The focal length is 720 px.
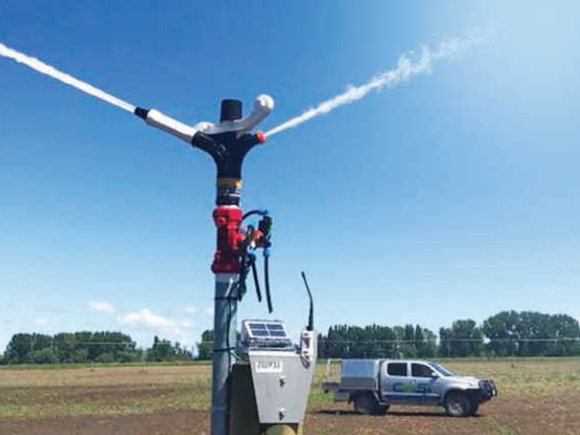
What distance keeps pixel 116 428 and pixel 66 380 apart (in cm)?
2970

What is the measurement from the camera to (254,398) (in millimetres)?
6432

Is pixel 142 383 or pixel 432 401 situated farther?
pixel 142 383

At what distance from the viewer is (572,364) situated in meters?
78.2

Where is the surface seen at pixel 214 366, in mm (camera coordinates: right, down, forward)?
(-699, 1375, 6606)

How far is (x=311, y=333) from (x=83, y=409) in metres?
25.2

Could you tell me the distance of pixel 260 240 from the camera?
6780mm

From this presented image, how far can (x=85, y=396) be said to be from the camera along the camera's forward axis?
36.3m

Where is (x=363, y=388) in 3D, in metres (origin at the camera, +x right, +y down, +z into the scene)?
(2.82, 6.55, 27.43)

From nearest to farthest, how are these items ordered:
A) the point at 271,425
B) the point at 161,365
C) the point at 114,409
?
the point at 271,425 → the point at 114,409 → the point at 161,365

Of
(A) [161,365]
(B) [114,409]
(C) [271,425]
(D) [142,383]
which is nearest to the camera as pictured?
(C) [271,425]

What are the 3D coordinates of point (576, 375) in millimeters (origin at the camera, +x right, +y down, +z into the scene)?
(21537, 11911, 54062)

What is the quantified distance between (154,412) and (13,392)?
15360 mm

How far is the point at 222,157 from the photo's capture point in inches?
267

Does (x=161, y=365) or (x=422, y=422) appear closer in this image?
(x=422, y=422)

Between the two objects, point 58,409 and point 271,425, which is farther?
point 58,409

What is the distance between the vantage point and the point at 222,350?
6583mm

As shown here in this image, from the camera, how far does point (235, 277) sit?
6.71 metres

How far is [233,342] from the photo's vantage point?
6.64 meters

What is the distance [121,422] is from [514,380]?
31.8m

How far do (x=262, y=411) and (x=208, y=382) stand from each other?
3984 cm

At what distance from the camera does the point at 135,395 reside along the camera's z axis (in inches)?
1455

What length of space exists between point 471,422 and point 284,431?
63.8 ft
